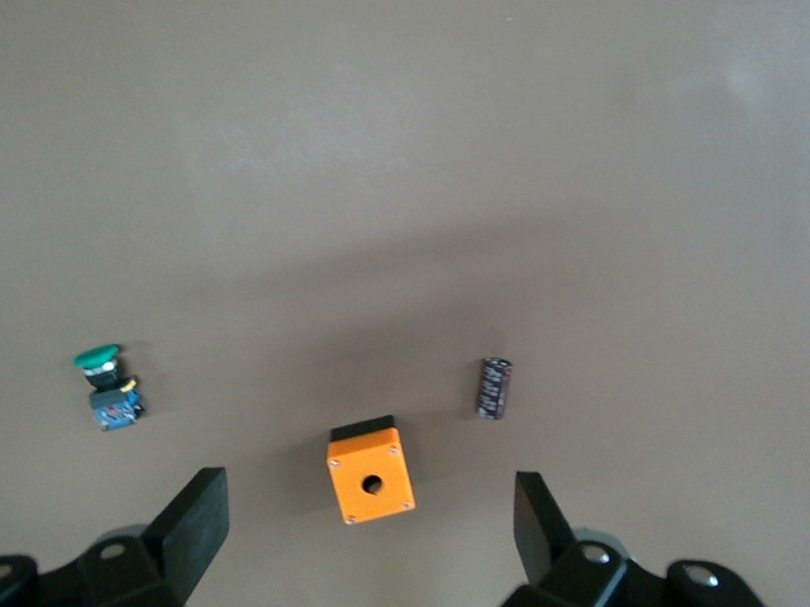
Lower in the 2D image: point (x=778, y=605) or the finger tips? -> In the 2D image, point (x=778, y=605) appears lower than the finger tips.
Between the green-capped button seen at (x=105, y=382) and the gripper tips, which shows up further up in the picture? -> The green-capped button seen at (x=105, y=382) is further up in the picture.
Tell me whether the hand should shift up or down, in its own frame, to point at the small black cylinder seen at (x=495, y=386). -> It's down in the gripper's frame.
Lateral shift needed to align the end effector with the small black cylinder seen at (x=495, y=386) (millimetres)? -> It's 107 mm to the right.
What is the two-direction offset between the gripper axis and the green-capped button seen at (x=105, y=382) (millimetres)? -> It's 276 mm to the left and 49 mm down.
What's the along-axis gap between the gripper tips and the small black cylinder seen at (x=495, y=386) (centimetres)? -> Approx. 35.3 cm.
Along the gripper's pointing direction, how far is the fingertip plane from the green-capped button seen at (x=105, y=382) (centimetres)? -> 30.1 cm forward.
